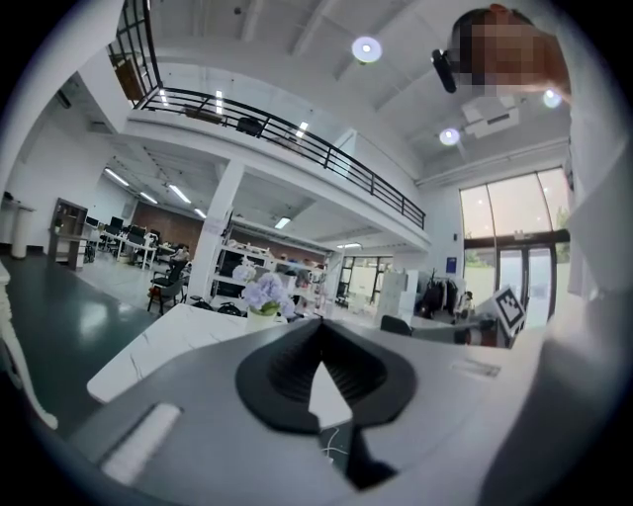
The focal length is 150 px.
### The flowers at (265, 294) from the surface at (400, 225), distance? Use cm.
They're about 384.7 centimetres apart.

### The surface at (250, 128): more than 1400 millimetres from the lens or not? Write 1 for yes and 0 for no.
1

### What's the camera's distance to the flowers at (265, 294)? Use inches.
About 13.3 inches.

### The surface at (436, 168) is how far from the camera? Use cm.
Somewhere near 414.9 centimetres.

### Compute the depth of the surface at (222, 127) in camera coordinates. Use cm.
Approximately 159.2 centimetres.

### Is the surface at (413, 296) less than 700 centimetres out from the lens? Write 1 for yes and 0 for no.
1

